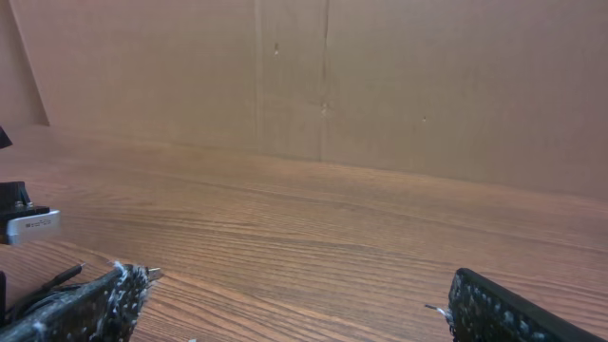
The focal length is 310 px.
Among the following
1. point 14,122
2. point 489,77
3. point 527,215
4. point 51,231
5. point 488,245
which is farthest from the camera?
point 14,122

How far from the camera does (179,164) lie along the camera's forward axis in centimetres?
64.2

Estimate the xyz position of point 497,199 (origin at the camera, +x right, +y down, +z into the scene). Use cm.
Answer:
(32.9, 5.0, 51.4)

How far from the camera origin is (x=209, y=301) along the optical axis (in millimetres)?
320

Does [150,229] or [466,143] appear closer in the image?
[150,229]

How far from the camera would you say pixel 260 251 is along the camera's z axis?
393 mm

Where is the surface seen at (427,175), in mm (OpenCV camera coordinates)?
(245, 11, 598)

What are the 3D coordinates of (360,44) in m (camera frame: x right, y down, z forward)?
(0.106, -0.225, 0.553)

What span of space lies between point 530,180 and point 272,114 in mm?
504

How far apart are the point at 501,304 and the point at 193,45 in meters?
0.709

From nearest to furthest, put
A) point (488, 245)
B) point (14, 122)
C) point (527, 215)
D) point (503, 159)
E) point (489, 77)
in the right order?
1. point (488, 245)
2. point (527, 215)
3. point (489, 77)
4. point (503, 159)
5. point (14, 122)

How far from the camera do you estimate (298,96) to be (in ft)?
2.047

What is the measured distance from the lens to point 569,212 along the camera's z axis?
478 mm

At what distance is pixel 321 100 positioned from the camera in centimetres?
61.3

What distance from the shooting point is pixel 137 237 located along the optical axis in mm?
419

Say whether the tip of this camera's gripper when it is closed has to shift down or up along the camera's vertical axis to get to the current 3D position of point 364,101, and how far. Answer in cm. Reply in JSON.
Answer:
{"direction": "up", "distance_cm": 16.5}

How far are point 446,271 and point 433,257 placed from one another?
0.024m

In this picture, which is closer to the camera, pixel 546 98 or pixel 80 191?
pixel 546 98

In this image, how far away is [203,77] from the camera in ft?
2.214

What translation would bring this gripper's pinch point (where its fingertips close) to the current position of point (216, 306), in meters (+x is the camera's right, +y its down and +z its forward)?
(-0.087, 0.106, 0.220)

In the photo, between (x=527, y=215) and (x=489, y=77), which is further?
(x=489, y=77)

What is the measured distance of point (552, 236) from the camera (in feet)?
1.385

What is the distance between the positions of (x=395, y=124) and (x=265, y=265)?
36.9cm

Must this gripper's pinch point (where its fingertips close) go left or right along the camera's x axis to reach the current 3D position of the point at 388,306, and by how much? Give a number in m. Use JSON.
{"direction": "right", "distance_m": 0.089}

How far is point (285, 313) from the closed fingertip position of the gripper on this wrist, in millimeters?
239

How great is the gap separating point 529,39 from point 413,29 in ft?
0.570

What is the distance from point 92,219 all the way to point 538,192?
0.734 meters
